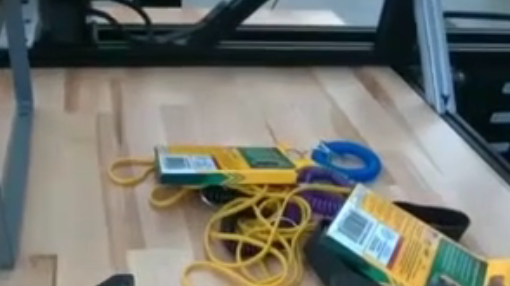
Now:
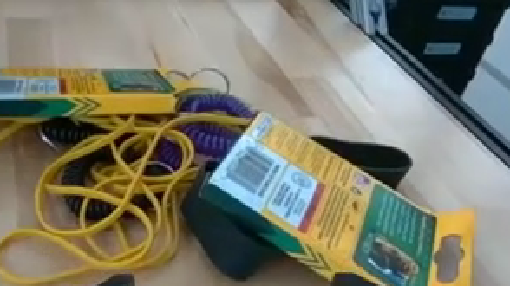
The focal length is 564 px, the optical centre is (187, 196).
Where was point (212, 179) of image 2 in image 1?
[328, 232]
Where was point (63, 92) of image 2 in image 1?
[218, 168]
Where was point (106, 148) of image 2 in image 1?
[250, 208]
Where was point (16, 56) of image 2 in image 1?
[171, 135]
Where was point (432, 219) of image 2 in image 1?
[484, 263]
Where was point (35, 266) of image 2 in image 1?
[209, 285]
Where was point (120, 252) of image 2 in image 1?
[264, 278]
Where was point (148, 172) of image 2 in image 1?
[280, 225]
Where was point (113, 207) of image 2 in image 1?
[259, 248]
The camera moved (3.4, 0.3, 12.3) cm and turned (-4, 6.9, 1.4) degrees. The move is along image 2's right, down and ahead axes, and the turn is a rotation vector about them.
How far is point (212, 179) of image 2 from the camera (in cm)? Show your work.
In image 1: (328, 232)
Lens distortion: small
With the camera's turn undone = (328, 232) rotated by (4, -6.9, -1.4) degrees = (258, 190)
Shift in x = 258 - 212 = 46 px
Pixels from centre = 258 - 187 = 71 px
Depth = (focal length * move right - pixels from centre * move ahead) / shift = (564 * 3.4 - 71 * 12.3) / 46 = (1917.6 - 873.3) / 46 = 1044.3 / 46 = 22.7 cm
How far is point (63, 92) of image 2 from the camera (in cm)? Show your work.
In image 1: (218, 168)
Lens distortion: small
With the camera's turn undone = (218, 168) rotated by (4, -6.9, -1.4) degrees = (149, 128)
Shift in x = 149 - 63 = 86 px
Pixels from centre = 149 - 187 = -38 px
Depth = (focal length * move right - pixels from centre * move ahead) / shift = (564 * 3.4 - (-38) * 12.3) / 86 = (1917.6 - (-467.4)) / 86 = 2385 / 86 = 27.7 cm
